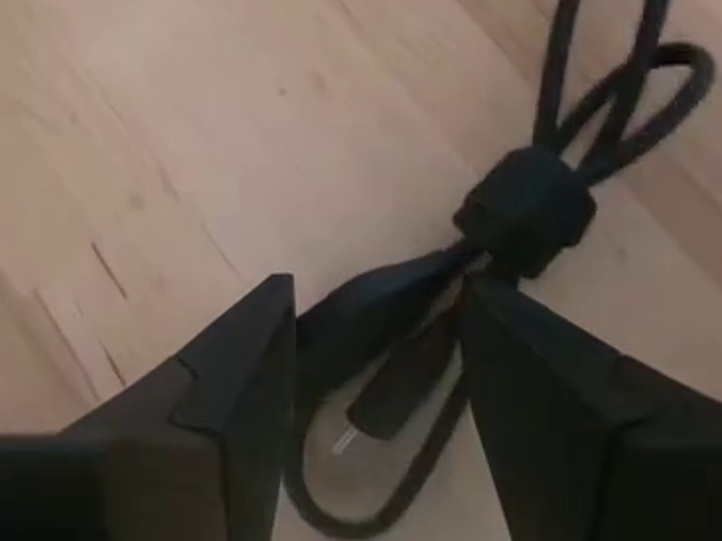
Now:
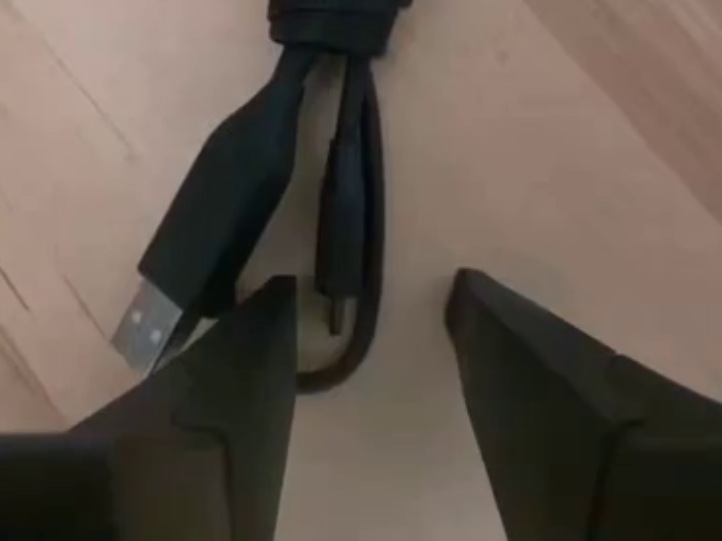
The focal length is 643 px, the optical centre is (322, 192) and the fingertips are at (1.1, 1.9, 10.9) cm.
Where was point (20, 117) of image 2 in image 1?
[174, 287]
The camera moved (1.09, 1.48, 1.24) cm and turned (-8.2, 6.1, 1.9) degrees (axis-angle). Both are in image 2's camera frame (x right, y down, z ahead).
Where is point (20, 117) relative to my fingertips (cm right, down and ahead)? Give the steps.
Same point in image 1: (174, 287)
Lens distortion: small
Corrected for the turn = (174, 287) rotated by (8.2, -6.1, -1.9) degrees = (104, 202)
Shift in y = 202 − 117 = 85 px
Pixels from centre = 202 − 192 = 10 px
Depth = (focal length × move down − pixels from centre × move ahead) ÷ shift = (643 × 1.48 − 10 × 1.24) ÷ 85 = (951.64 − 12.4) ÷ 85 = 939.24 ÷ 85 = 11.0 cm
Right of the camera = (x − centre x) × depth ÷ focal length = (20 − 322) × 11.0 ÷ 643 = -5.2 cm
Down from the camera = (y − centre y) × depth ÷ focal length = (117 − 192) × 11.0 ÷ 643 = -1.3 cm
Offset = (right, down, depth) − fingertips = (-5.2, -1.3, 11.0) − (1.1, 1.9, 10.9) = (-6.3, -3.2, 0.1) cm
Between the fingers? no
